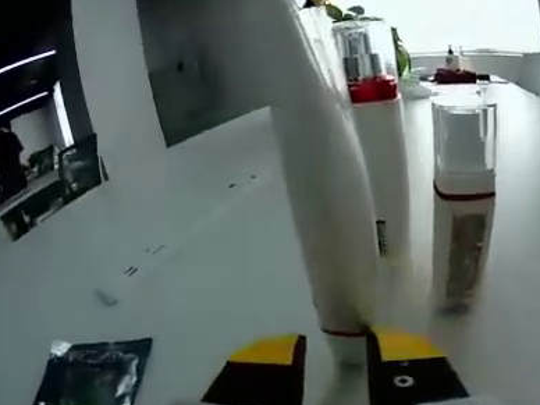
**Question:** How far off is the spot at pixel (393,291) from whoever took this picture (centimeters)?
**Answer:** 17.3 centimetres

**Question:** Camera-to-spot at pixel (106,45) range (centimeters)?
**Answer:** 208.6 centimetres

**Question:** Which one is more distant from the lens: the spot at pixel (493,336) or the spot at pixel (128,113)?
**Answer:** the spot at pixel (128,113)

